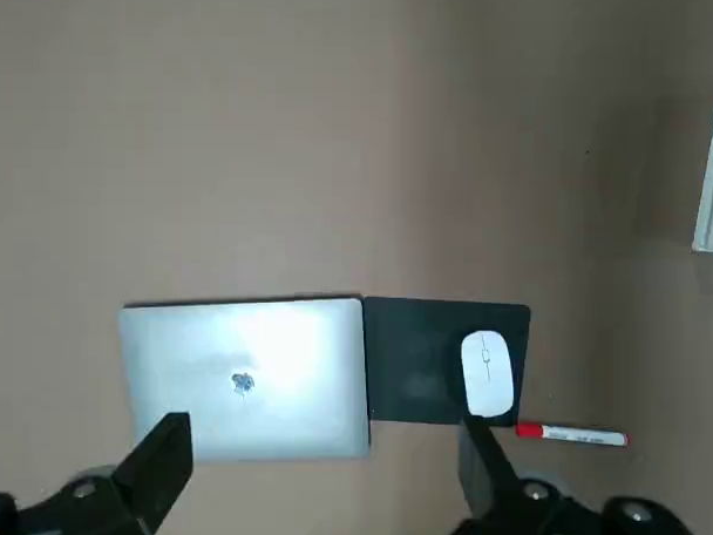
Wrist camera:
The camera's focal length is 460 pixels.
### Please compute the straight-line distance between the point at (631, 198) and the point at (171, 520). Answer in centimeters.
72.4 centimeters

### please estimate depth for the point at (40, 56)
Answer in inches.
20.4 inches

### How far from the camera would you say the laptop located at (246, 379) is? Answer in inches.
22.4 inches

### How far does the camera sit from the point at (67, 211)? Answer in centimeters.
54.8 centimeters

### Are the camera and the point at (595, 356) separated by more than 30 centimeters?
yes

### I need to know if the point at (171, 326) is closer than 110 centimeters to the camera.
yes

